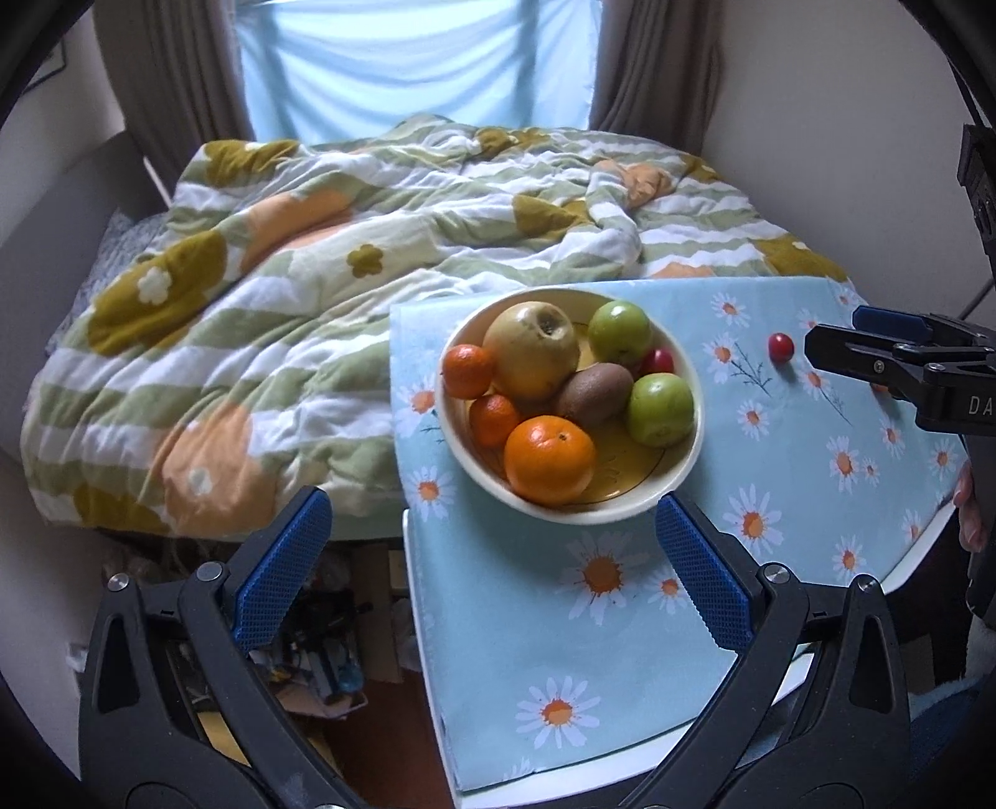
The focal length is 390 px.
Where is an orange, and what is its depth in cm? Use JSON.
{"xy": [548, 453], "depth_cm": 21.9}
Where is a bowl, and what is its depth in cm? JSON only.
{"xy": [634, 476], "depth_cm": 25.8}
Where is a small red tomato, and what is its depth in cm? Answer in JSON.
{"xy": [779, 343], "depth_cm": 31.8}
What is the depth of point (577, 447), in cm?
22.2
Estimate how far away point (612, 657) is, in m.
0.191
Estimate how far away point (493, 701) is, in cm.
17.5
